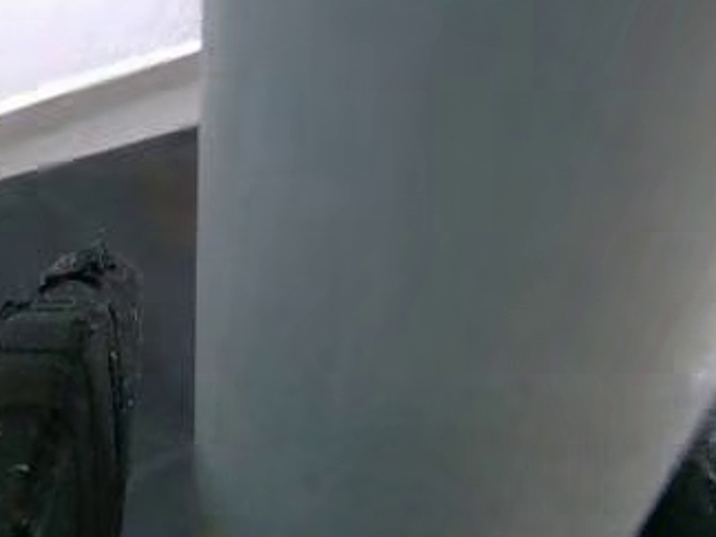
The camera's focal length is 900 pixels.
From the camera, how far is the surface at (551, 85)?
Seen from the camera, the surface at (551, 85) lies at a depth of 0.049 m.
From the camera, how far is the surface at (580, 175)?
Seen from the camera, the surface at (580, 175) lies at a depth of 0.051 m.
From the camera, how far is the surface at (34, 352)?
Seen from the camera, the surface at (34, 352) lies at a depth of 0.074 m.
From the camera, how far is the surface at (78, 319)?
Seen from the camera, the surface at (78, 319) lies at a depth of 0.079 m.
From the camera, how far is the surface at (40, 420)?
Seen from the camera, the surface at (40, 420) lies at a depth of 0.068 m.
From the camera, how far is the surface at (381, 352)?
Seen from the camera, the surface at (381, 352) lies at a depth of 0.056 m.
